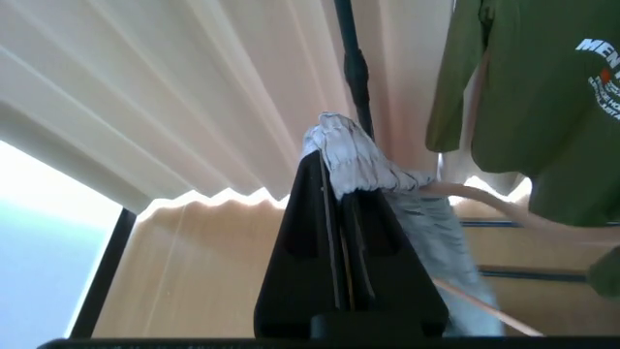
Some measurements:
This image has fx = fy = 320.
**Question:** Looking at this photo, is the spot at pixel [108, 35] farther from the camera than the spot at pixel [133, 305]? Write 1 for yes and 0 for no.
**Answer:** 0

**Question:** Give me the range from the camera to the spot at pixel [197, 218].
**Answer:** Roughly 153 cm.

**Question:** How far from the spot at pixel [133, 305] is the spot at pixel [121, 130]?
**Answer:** Roughly 86 cm.

